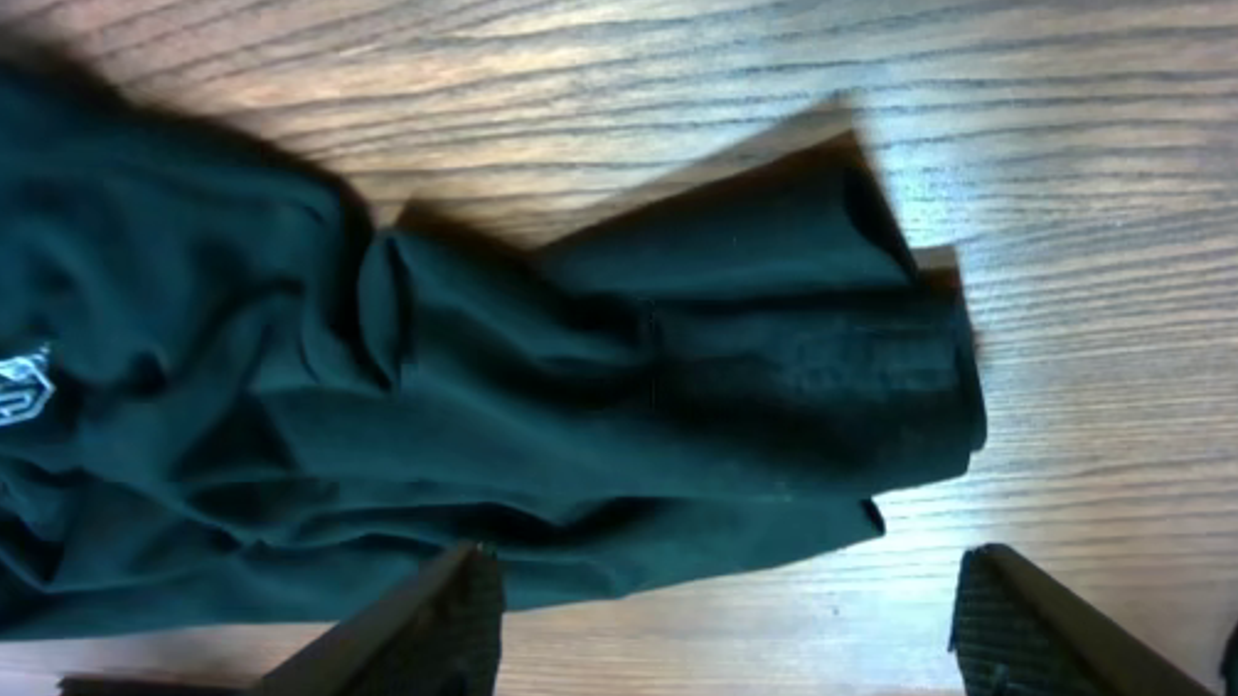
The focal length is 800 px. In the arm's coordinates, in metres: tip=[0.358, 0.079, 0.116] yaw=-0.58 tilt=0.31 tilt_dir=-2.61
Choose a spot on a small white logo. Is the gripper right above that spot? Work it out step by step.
Small white logo: at (13, 404)
Spot straight below the gripper: (802, 108)
Offset right in the image: about -0.244 m
Offset up in the image: about -0.104 m
Image right, in the arm's axes = (cos(yaw), sin(yaw)) = (cos(-0.58), sin(-0.58)) = (0.836, -0.548)
Image up, in the arm's axes = (-sin(yaw), cos(yaw)) = (0.548, 0.836)
Move = offset right * image right + offset up * image up = -0.244 * (0.836, -0.548) + (-0.104) * (0.548, 0.836) = (-0.261, 0.047) m
Goal = tip + move = (0.358, 0.079) + (-0.261, 0.047) = (0.097, 0.126) m
Distance to move = sqrt((-0.261)^2 + 0.047^2) = 0.265 m
Lined up (within 0.02 m)? 0.265 >= 0.02, so no
